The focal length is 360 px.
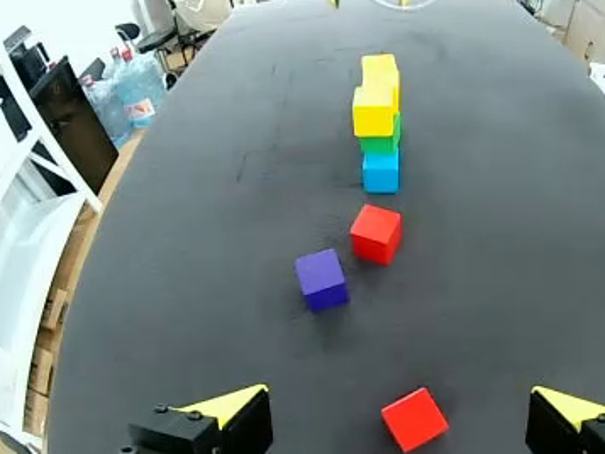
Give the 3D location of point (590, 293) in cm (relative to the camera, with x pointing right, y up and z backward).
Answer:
(22.7, -5.1, -21.3)

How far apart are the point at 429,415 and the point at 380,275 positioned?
0.390ft

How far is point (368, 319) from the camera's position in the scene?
0.249 m

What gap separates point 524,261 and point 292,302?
0.624 feet

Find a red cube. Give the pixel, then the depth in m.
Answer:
[414, 419], 0.175 m

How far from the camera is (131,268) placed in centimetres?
33.2

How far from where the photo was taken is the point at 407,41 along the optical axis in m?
0.510

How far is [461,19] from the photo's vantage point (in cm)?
55.6

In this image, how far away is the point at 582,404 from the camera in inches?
2.57

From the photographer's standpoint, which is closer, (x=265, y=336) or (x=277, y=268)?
(x=265, y=336)

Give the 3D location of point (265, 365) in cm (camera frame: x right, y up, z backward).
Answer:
(-3.1, -9.8, -24.6)

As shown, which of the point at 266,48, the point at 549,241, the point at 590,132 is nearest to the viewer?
the point at 549,241

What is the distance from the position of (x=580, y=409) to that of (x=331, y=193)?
0.282 m

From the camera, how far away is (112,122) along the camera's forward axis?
1.880m

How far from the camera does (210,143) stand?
423mm

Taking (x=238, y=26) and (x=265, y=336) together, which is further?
(x=238, y=26)

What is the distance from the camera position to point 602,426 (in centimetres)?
4.9

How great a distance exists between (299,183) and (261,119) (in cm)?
13.4
